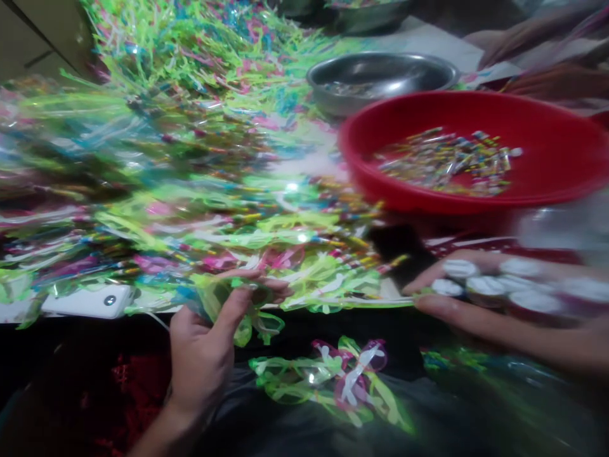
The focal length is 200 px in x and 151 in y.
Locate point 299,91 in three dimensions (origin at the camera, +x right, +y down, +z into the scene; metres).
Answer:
(-0.023, -0.571, 0.649)

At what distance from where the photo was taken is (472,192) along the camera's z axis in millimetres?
440

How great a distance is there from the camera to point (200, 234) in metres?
0.287

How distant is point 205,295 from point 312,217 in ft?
0.759

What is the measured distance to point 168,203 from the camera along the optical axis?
0.260 m

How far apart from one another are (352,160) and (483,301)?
302mm

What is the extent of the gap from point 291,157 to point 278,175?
0.327ft

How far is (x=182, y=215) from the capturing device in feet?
0.937

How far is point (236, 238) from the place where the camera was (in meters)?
0.289

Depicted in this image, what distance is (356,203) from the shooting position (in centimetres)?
36.2

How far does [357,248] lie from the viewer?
374 millimetres

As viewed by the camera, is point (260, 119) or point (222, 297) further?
point (260, 119)

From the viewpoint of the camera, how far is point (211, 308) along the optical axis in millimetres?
148

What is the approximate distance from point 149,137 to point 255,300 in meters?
0.314

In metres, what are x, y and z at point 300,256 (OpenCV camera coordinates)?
(-0.009, 0.060, 0.332)

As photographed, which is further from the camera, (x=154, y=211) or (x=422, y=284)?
(x=154, y=211)

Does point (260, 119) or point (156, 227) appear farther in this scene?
point (260, 119)

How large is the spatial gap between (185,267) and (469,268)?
0.312 meters

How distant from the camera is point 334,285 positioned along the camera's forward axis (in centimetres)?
33.2

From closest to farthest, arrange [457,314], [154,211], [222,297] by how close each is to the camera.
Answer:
[457,314] → [222,297] → [154,211]

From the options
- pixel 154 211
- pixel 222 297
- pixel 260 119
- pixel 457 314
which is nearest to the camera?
pixel 457 314

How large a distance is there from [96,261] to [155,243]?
5.48 inches

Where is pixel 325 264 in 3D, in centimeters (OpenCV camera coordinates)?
(3.0, 7.5, 33.6)
